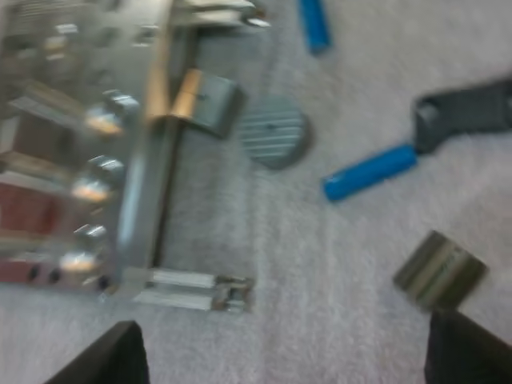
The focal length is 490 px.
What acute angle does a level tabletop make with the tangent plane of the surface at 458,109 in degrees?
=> 1
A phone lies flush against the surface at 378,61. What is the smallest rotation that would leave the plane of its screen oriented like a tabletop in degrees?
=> 0
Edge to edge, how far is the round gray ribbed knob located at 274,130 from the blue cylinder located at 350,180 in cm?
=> 3.0
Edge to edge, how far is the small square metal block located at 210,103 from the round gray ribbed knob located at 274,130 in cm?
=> 1.9
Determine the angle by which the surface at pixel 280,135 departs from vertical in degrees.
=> 84
